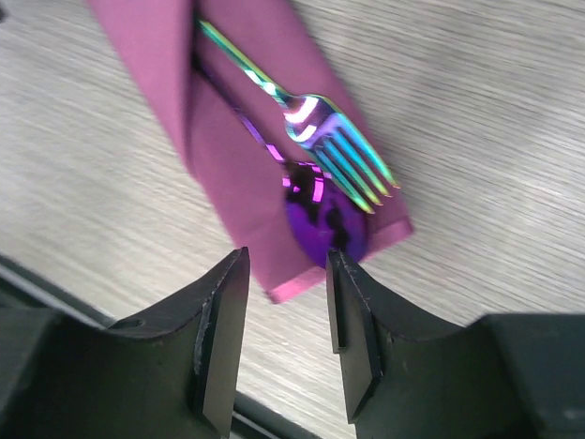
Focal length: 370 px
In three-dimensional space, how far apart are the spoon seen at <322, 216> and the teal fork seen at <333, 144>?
3.3 cm

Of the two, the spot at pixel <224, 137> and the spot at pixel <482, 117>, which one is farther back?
the spot at pixel <224, 137>

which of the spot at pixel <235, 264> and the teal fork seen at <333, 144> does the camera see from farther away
the teal fork seen at <333, 144>

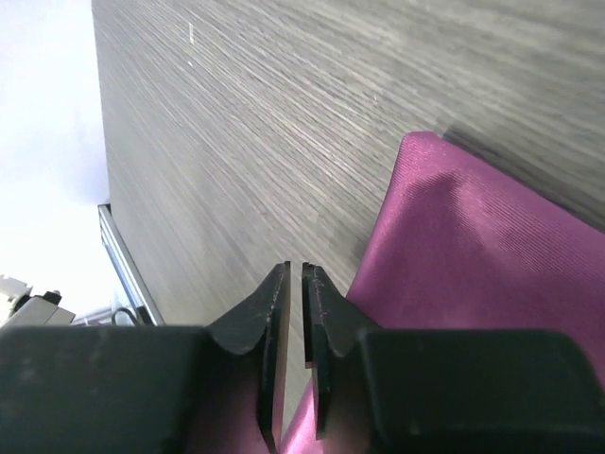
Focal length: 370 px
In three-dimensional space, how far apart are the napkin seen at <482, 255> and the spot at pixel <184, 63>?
21.7 cm

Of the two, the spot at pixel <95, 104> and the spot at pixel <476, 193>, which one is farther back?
the spot at pixel <95, 104>

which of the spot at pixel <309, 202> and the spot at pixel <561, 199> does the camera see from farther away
the spot at pixel <309, 202>

